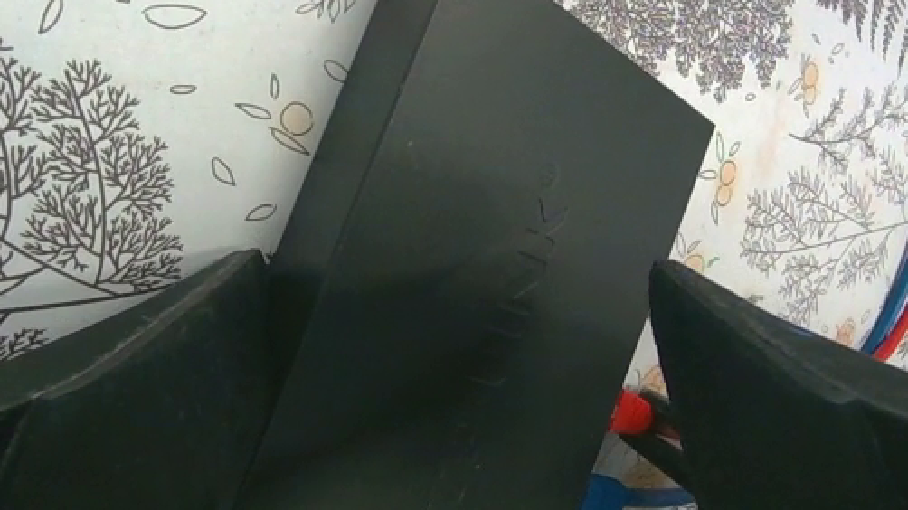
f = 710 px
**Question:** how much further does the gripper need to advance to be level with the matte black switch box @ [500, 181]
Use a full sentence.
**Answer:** Only counting the approach direction, the matte black switch box is forward of the fingertip plane by 0.7 in.

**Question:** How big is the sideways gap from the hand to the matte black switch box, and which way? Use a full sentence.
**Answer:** The lateral shift required before the jaws line up with the matte black switch box is 0.4 in right.

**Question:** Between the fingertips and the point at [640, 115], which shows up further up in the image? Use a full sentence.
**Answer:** The point at [640, 115] is further up in the image.

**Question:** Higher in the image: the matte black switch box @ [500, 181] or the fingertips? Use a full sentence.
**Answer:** The matte black switch box @ [500, 181] is higher in the image.

